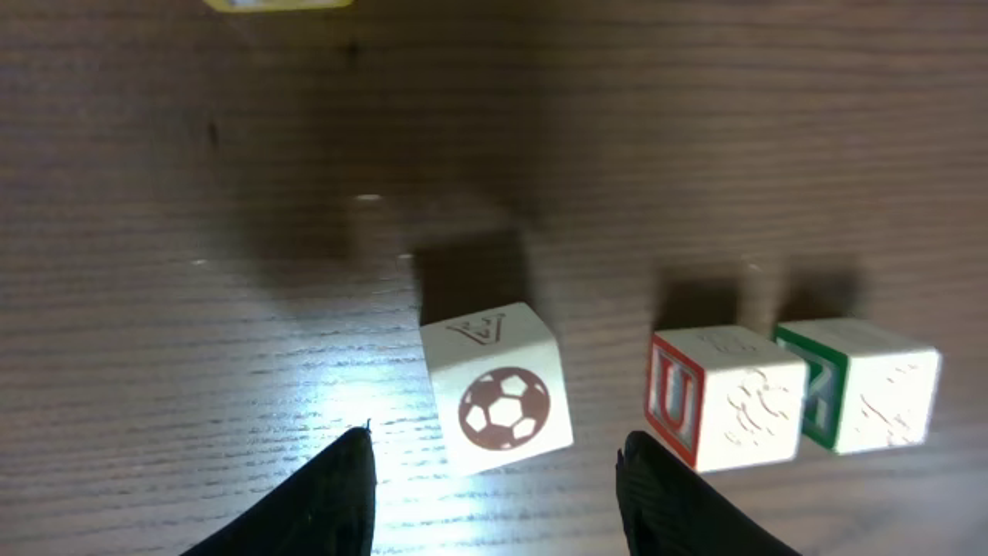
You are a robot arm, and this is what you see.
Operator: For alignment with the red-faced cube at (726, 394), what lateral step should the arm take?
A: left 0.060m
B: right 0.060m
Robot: B
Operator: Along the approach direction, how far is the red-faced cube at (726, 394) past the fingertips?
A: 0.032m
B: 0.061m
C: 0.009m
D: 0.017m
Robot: A
